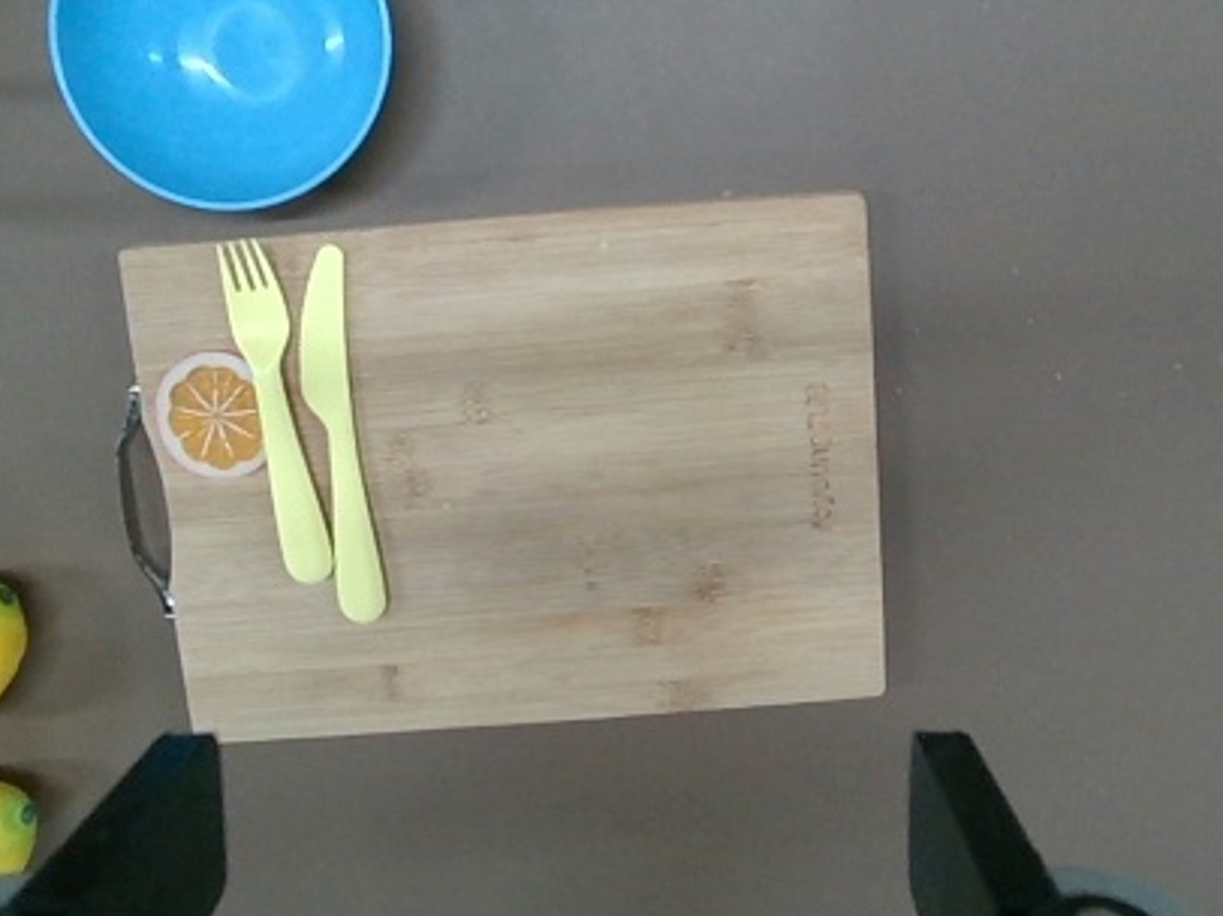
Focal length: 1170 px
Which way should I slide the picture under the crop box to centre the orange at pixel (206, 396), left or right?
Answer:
right
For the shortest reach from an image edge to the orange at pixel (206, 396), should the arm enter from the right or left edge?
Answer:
left
